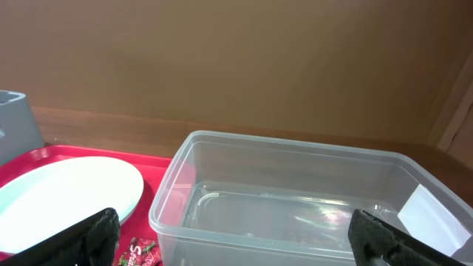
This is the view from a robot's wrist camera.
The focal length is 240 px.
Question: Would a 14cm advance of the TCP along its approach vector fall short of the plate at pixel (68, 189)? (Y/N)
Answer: Y

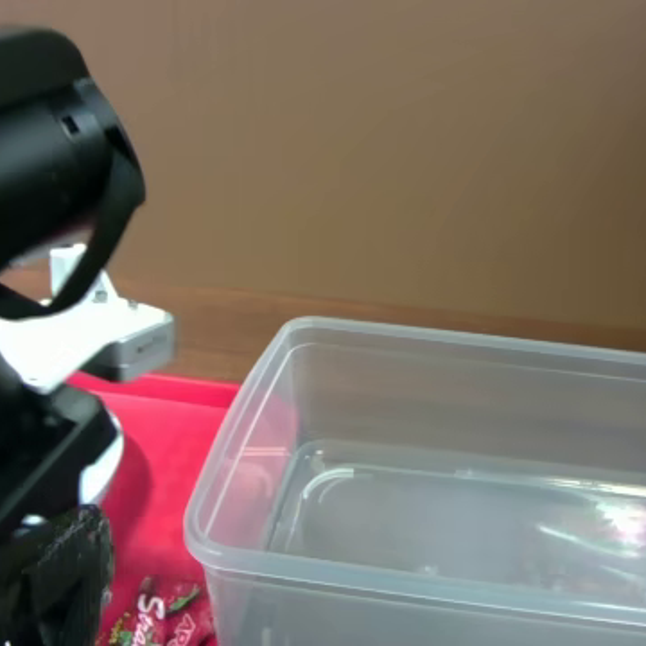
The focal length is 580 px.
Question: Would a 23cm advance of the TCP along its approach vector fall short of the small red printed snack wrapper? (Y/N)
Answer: N

